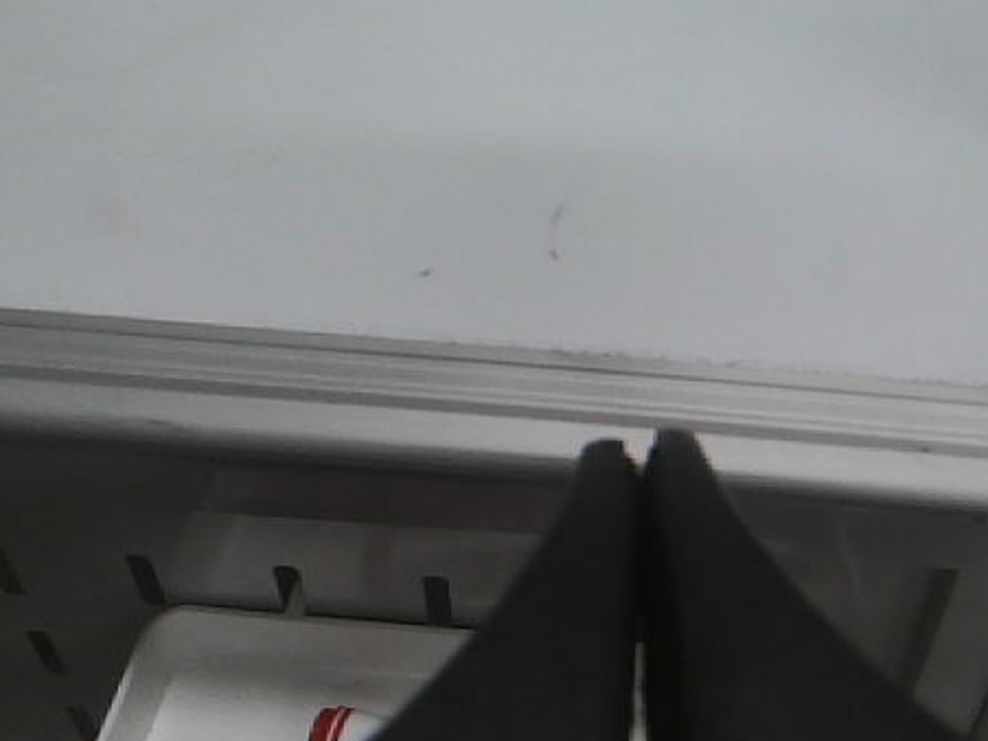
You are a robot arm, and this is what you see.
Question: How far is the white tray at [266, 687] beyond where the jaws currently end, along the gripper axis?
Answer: 142 millimetres

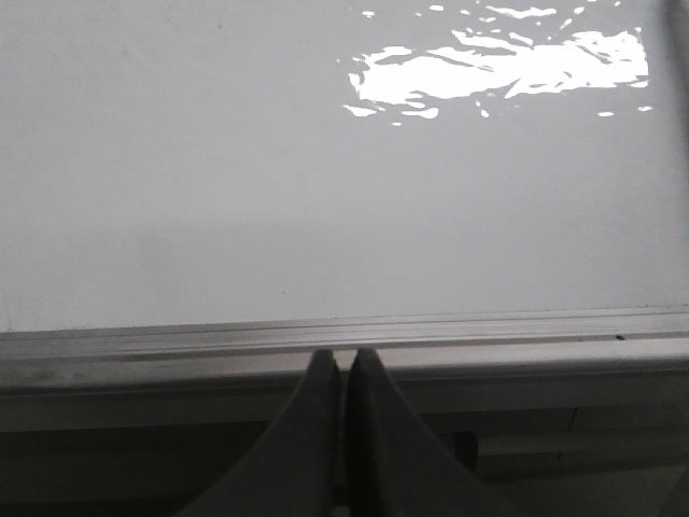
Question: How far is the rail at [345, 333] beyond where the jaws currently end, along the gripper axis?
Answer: 63 millimetres

